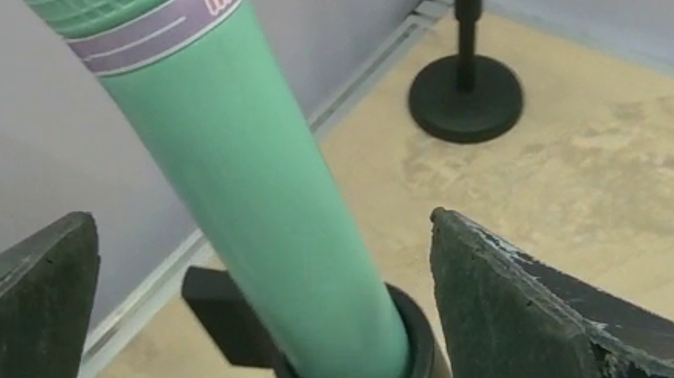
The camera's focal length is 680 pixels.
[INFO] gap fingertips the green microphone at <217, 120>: 0.03 metres
